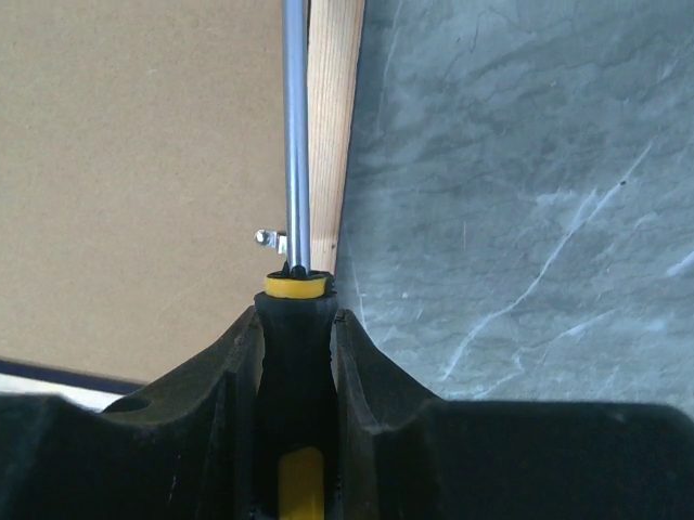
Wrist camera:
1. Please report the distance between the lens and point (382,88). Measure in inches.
6.3
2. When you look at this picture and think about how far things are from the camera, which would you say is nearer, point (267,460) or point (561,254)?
point (267,460)
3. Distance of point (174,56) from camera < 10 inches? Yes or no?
Yes.
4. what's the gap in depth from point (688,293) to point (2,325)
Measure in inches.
1.6
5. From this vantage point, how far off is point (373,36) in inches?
5.9
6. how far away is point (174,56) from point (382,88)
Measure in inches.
2.9
